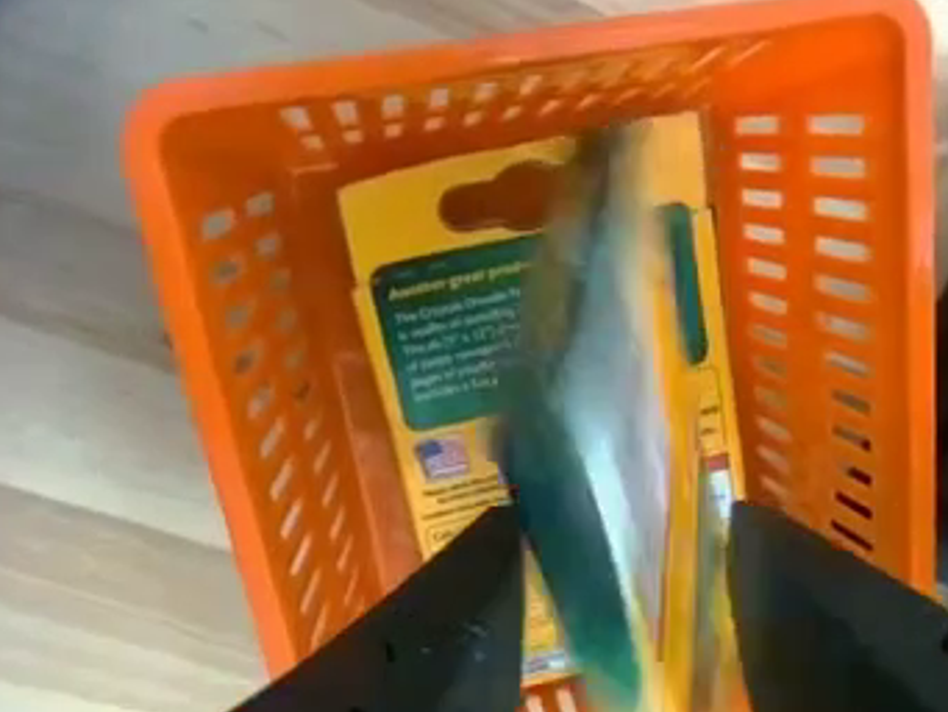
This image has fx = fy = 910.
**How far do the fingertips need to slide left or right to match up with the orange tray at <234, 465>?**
5.8 cm left

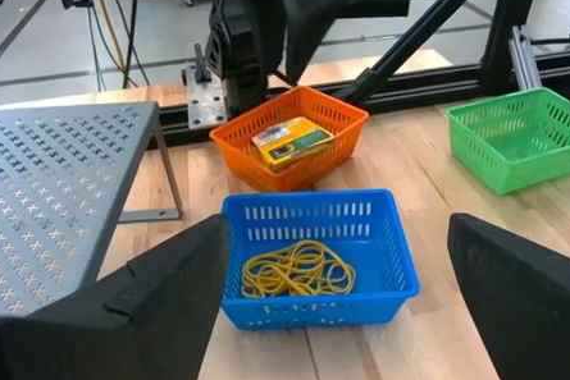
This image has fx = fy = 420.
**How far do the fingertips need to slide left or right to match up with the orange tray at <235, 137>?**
9.2 cm left

